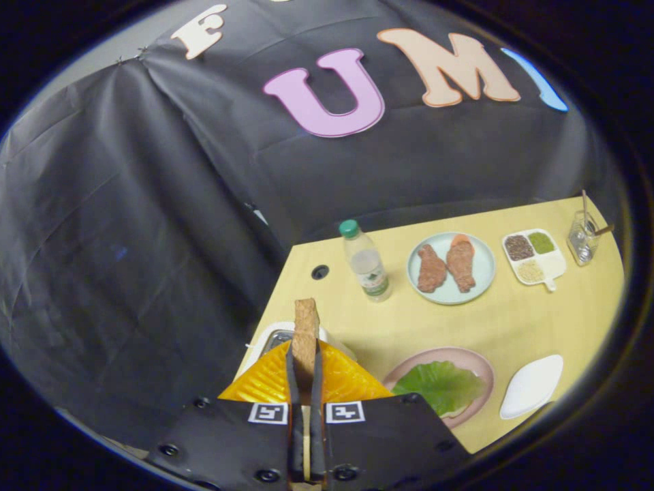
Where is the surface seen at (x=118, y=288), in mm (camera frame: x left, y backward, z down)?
(564, -398, 127)

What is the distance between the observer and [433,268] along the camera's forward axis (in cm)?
45.2

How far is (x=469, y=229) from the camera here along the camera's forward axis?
19.88 inches

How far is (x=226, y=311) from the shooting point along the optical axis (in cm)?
66.0

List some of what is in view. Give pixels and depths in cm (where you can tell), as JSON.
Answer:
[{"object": "white toaster", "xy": [274, 339], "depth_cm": 31.3}, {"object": "pale blue plate", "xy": [481, 273], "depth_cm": 39.5}, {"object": "empty white tray", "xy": [531, 386]}, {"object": "water bottle", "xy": [365, 262]}, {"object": "pink plate", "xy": [465, 358], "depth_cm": 27.8}, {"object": "glass", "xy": [582, 239]}]

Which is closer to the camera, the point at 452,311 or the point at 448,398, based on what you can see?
the point at 448,398

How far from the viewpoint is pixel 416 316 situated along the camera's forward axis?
16.01 inches

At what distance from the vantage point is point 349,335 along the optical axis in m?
0.436

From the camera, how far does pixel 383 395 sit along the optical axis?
75 millimetres

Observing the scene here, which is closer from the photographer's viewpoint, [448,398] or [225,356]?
[448,398]

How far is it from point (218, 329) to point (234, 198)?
514mm

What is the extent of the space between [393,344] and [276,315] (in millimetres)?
328

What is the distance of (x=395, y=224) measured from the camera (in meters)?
0.724

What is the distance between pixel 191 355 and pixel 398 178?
34.82 inches

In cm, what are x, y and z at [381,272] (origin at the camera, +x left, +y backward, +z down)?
(-10.7, -42.0, 5.9)

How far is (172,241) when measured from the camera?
21.67 inches

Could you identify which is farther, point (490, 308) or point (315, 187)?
point (315, 187)

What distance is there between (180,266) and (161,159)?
1.299ft
